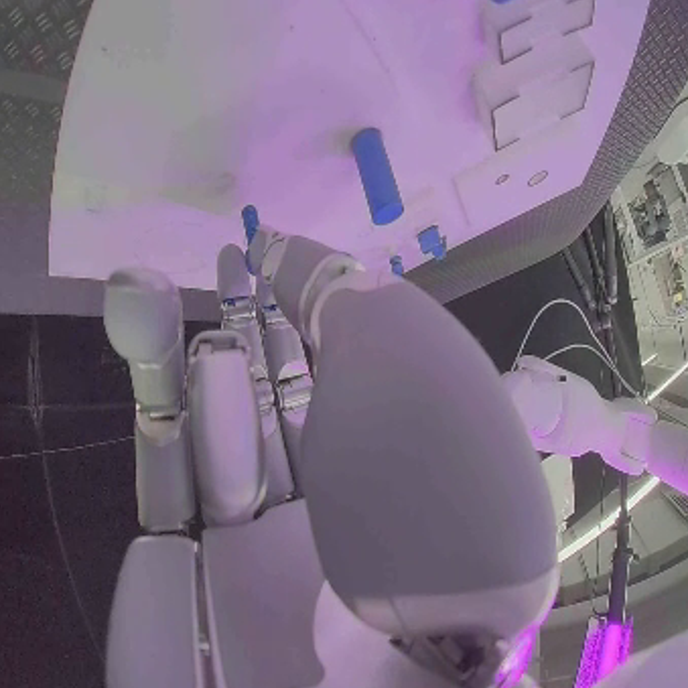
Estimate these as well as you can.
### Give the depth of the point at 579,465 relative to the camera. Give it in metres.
Depth: 0.920 m.

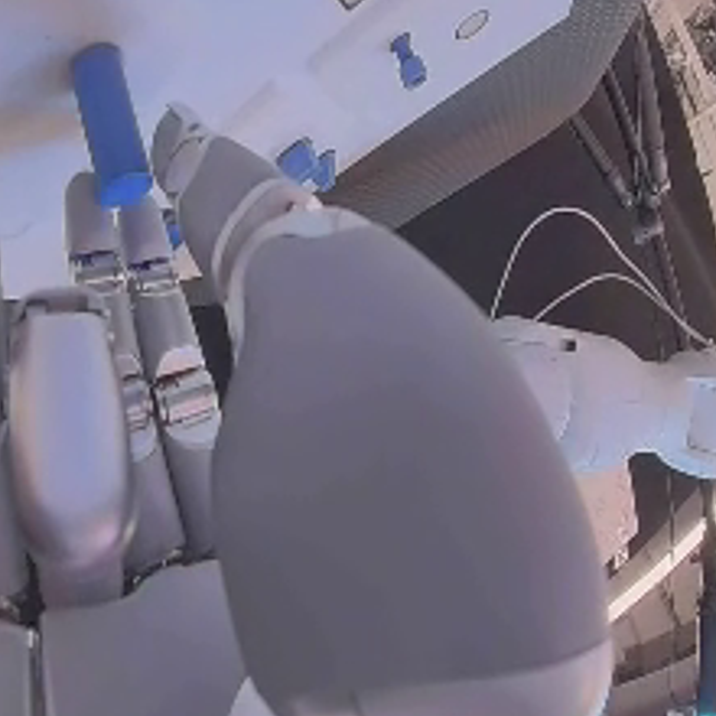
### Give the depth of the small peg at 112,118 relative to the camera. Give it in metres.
Depth: 0.100 m.

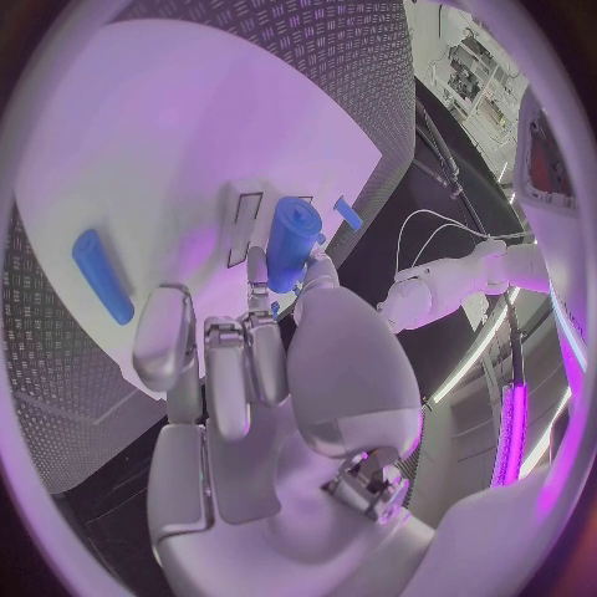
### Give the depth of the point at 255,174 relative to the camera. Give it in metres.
Depth: 0.101 m.

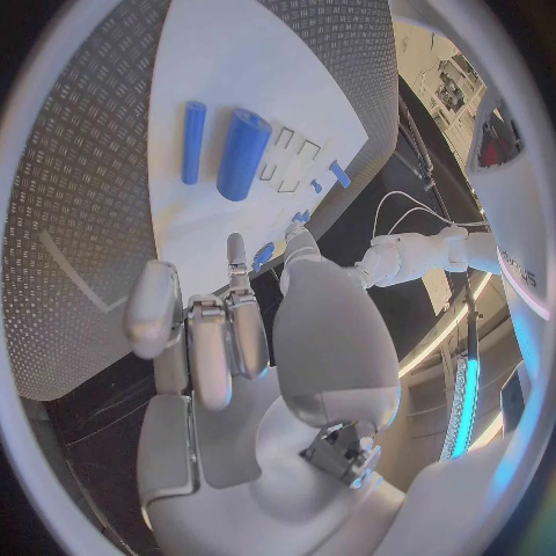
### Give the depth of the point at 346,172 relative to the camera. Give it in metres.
Depth: 0.340 m.

